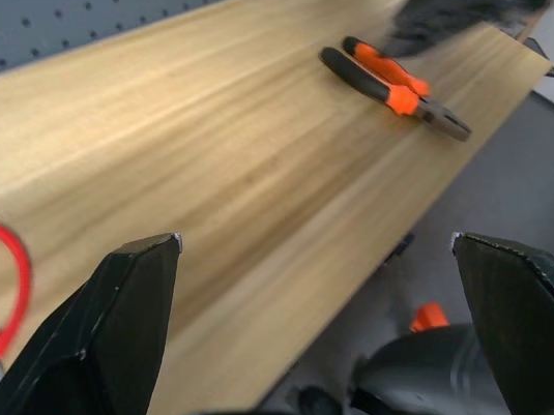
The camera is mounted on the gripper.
Prompt: I need to know which is nearer the camera, the spot at column 249, row 272 or the spot at column 552, row 345.
Response: It's the spot at column 552, row 345.

Prompt: I need to know which is nearer the camera, the spot at column 523, row 263 or the spot at column 265, row 234.
Response: It's the spot at column 523, row 263.

Prompt: I need to know which is nearer the camera, the spot at column 70, row 241 or the spot at column 509, row 253.
Response: It's the spot at column 509, row 253.

